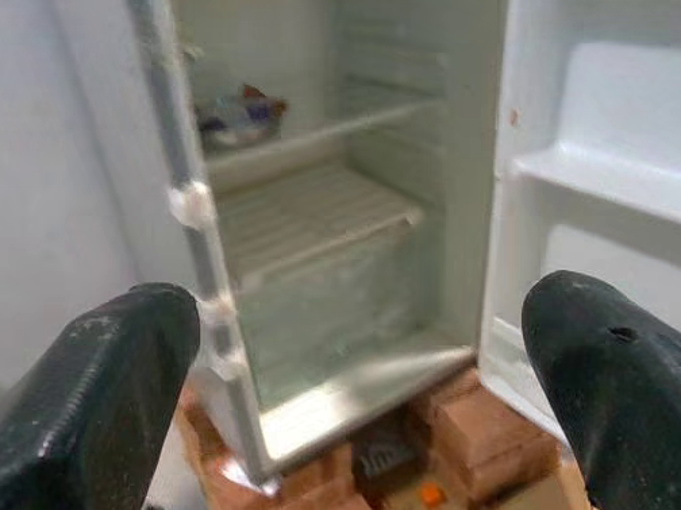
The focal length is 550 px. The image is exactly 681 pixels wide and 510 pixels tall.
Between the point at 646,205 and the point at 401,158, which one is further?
the point at 401,158

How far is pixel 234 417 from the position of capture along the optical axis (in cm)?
66.1

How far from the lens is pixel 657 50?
518mm

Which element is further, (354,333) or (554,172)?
(354,333)

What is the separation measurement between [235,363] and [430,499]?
18.98 inches

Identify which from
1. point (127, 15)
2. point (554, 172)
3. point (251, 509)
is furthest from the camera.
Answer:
point (251, 509)

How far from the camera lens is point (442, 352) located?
34.90 inches

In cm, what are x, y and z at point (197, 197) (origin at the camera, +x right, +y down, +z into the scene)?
(-13.3, -5.3, 51.4)

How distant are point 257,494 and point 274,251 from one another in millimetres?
341

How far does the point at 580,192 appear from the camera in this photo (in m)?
0.582

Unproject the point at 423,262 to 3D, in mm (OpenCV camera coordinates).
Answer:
(130, 12, 870)

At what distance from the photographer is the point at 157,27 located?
44.3cm

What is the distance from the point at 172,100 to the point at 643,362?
465 millimetres

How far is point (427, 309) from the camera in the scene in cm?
92.6

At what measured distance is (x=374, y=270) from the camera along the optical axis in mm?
821

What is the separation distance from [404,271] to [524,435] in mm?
311

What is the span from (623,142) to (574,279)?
0.553m

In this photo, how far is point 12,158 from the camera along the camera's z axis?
80.6 centimetres

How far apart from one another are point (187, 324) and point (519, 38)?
53.7 cm

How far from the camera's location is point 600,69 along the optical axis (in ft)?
1.841

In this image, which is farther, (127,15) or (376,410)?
(376,410)

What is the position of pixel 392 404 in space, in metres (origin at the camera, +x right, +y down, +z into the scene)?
(0.078, 0.226, 0.825)

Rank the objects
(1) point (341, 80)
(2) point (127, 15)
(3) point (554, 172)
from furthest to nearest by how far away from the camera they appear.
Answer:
(1) point (341, 80), (3) point (554, 172), (2) point (127, 15)
